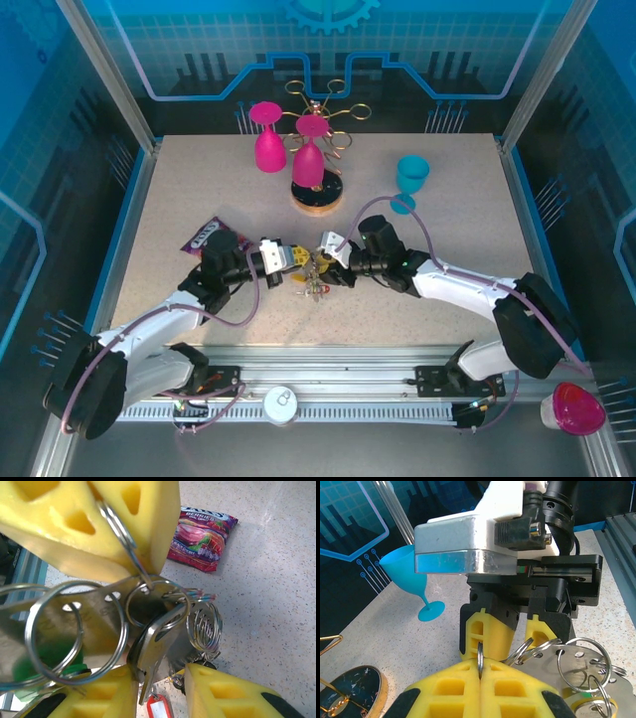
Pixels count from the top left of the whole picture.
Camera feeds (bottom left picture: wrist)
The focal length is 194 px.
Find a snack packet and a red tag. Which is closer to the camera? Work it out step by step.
Snack packet: pixel (202, 537), depth ≈ 32.5 cm
Red tag: pixel (155, 709), depth ≈ 20.1 cm
Depths: 20.1 < 32.5
Closer: red tag
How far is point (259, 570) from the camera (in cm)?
32.0
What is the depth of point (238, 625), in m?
0.260
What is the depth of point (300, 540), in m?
0.366
